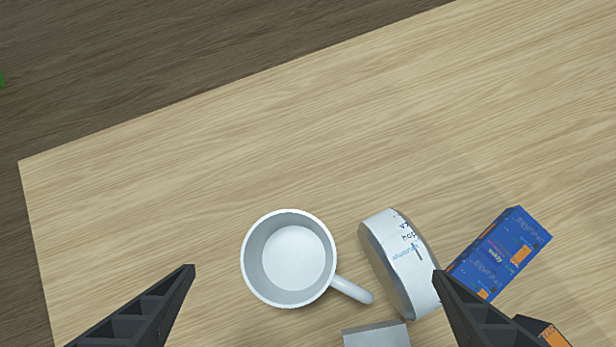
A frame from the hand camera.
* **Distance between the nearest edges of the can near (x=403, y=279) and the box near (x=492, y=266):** 9mm
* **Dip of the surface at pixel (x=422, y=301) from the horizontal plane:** 40 degrees
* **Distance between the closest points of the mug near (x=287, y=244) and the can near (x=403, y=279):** 13mm
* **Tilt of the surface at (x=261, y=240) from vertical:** 6 degrees
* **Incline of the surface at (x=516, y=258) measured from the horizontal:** 0 degrees
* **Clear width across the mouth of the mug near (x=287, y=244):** 68mm
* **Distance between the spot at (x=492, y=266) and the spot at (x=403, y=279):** 107mm
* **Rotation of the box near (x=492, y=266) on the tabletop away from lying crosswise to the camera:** 42 degrees
